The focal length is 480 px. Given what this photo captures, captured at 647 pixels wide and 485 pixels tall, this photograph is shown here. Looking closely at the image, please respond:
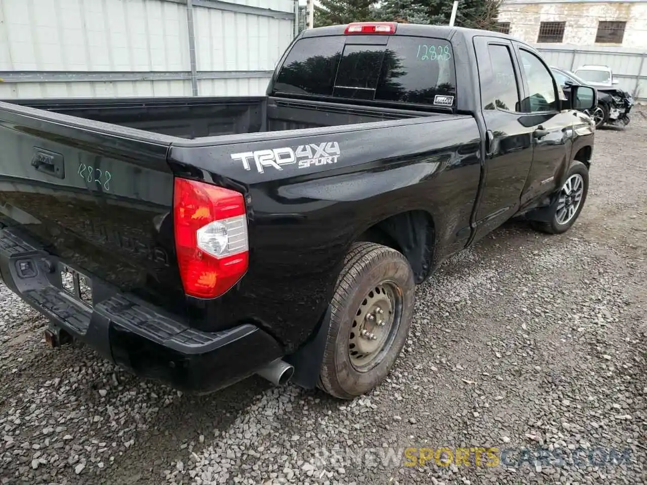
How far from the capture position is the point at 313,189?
1.99m

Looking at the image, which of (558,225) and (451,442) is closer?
(451,442)

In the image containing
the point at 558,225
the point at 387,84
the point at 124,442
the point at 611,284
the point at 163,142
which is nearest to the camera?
the point at 163,142

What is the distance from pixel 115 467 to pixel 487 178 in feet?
8.99

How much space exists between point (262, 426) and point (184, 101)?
96.9 inches

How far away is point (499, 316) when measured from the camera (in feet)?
12.2

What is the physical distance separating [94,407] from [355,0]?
18776 mm

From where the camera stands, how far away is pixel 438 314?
370 cm

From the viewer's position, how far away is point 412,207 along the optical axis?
263 centimetres

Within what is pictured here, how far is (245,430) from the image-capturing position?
247 centimetres

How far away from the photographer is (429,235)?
3014 millimetres

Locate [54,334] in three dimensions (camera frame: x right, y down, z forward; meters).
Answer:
(-1.37, 0.47, 2.45)

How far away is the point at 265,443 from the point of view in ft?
7.88

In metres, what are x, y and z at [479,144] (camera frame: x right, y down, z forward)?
(1.01, -0.63, 3.08)

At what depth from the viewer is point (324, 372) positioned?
239 cm

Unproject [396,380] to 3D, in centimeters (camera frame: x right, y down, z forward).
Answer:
(45, 84, 293)

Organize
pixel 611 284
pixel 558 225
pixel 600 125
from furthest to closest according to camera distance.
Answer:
1. pixel 600 125
2. pixel 558 225
3. pixel 611 284

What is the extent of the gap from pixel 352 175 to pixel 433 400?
56.7 inches

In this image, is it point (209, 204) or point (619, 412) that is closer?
point (209, 204)

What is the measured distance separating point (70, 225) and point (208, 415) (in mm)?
1196

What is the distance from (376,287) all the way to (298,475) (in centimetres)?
102

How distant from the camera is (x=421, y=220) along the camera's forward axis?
2.96m
